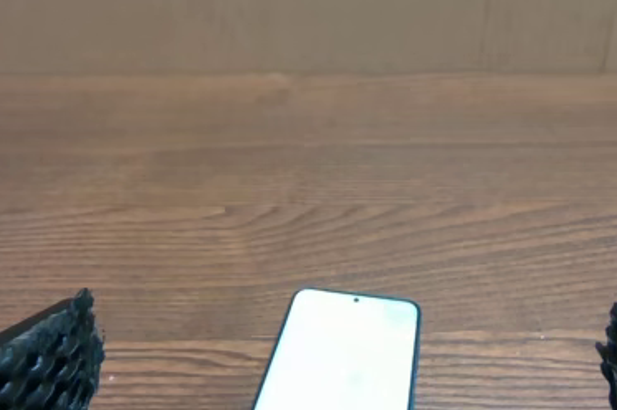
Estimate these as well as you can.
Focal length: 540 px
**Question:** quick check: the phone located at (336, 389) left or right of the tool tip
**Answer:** left

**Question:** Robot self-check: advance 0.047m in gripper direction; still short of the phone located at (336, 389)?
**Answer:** yes

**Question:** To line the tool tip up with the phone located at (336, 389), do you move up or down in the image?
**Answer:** down

